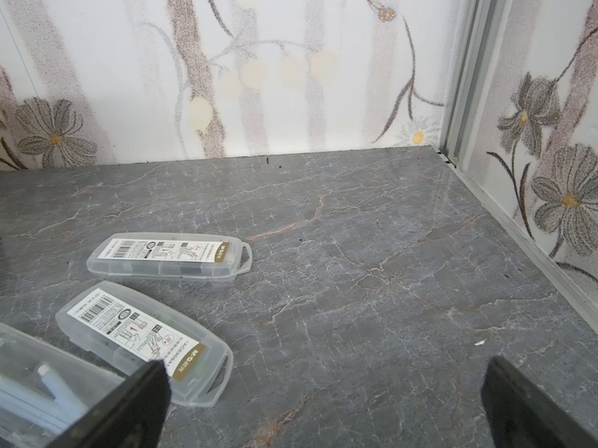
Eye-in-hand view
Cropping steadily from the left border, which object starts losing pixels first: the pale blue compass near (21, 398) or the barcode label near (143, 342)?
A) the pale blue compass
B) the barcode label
A) the pale blue compass
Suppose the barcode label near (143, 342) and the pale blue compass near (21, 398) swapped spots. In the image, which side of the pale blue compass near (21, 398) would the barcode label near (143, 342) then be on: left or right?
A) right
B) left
B) left
